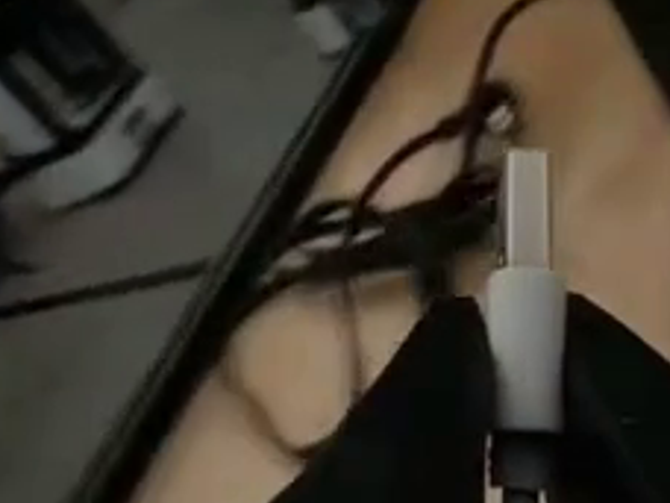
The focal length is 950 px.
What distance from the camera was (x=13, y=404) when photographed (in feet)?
8.60

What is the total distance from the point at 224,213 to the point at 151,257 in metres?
0.26

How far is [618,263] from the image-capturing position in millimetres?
343

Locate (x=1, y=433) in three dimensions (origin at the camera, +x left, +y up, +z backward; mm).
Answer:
(837, -455, -2526)

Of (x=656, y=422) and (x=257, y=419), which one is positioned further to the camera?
(x=257, y=419)

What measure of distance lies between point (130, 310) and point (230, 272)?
218.5 cm

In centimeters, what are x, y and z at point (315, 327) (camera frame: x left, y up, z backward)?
(0.8, -3.4, -43.5)

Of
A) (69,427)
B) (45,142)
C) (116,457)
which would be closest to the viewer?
(116,457)

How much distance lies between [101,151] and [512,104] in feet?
9.90

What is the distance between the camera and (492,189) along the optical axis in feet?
1.27

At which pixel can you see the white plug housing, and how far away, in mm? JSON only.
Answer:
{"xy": [530, 360], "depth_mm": 89}

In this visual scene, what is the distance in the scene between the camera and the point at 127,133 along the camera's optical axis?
3.40 m

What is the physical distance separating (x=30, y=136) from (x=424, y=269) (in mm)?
3131

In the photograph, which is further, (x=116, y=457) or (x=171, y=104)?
(x=171, y=104)

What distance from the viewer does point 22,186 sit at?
354.5cm

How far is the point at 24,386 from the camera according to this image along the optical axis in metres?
2.65

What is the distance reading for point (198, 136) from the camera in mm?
3272

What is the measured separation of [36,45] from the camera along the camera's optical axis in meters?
3.25
